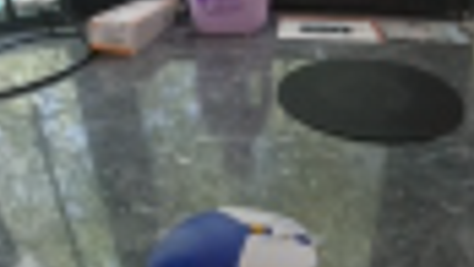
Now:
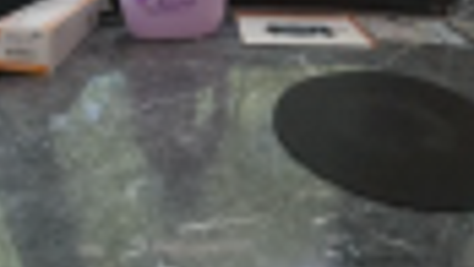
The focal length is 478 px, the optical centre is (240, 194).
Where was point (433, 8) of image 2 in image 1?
[449, 13]
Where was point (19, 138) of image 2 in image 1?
[106, 93]
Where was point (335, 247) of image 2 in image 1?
[286, 154]
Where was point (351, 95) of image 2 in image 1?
[343, 73]
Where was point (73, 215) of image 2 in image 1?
[133, 132]
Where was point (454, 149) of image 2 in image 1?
[406, 109]
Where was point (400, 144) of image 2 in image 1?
[363, 103]
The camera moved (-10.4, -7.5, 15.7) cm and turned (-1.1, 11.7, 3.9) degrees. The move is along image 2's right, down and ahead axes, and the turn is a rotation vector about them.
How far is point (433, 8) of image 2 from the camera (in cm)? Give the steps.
In image 1: (449, 13)
Lens distortion: too large to triangulate
Depth by eye ≈ 64.9 cm
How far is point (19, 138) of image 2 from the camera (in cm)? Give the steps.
In image 1: (106, 93)
Lens distortion: too large to triangulate
Depth by eye ≈ 36.1 cm
